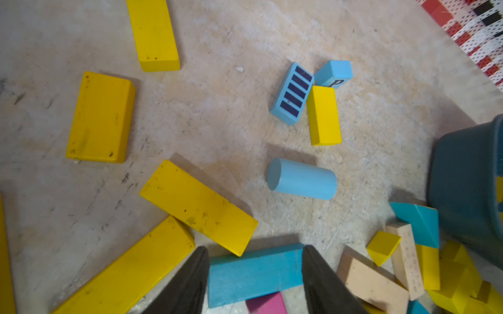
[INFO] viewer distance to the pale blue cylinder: 15.2 cm
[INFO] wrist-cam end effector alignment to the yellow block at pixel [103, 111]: Left by 10.8 cm; up by 5.7 cm
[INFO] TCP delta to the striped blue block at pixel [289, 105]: Right by 3.5 cm; up by 5.0 cm; forward by 11.8 cm
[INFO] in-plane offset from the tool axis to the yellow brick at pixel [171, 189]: Left by 6.2 cm; up by 0.7 cm
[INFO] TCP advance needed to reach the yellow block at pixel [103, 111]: 6.4 cm
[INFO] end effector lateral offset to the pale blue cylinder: Right by 3.5 cm
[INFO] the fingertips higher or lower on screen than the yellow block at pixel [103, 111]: Lower
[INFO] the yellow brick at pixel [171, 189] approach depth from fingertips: 4.5 cm
